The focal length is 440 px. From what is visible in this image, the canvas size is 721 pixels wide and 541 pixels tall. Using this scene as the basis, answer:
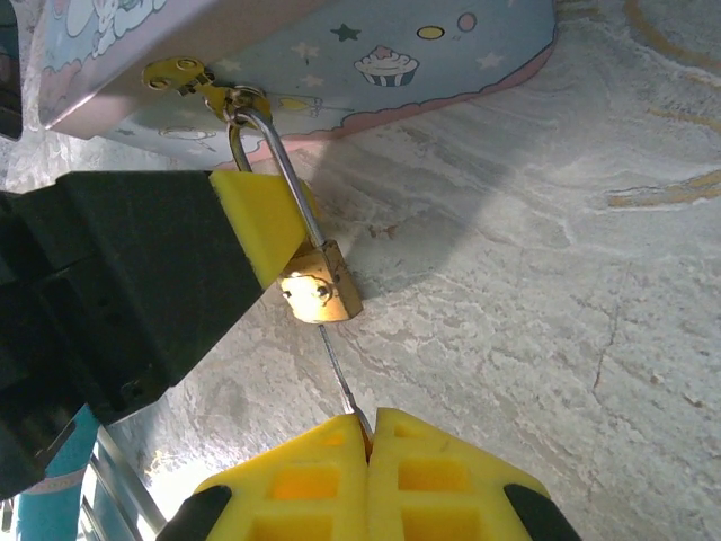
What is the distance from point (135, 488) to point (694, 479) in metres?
0.260

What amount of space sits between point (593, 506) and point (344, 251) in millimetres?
105

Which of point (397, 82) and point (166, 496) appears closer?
point (397, 82)

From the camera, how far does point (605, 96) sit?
4.33 inches

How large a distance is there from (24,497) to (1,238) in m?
0.230

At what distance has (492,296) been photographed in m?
0.124

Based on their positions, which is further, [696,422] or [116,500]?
[116,500]

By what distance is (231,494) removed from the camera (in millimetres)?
62

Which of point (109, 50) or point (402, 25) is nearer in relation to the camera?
point (402, 25)

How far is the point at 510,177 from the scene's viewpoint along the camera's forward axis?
0.406 feet

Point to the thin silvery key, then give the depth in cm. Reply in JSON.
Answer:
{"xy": [344, 389], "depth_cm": 15.2}

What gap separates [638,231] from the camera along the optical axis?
103 mm

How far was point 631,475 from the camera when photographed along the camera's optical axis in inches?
3.90

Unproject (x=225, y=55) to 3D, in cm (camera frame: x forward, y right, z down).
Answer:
(11.7, -3.7, -5.7)

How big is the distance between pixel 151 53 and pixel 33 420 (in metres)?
0.093

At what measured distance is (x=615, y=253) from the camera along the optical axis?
105mm

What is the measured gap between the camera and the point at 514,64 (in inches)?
4.61

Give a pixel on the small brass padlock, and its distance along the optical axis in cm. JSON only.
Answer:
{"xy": [321, 295], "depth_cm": 13.3}

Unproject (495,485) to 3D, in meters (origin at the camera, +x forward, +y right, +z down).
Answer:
(0.064, 0.019, 0.031)
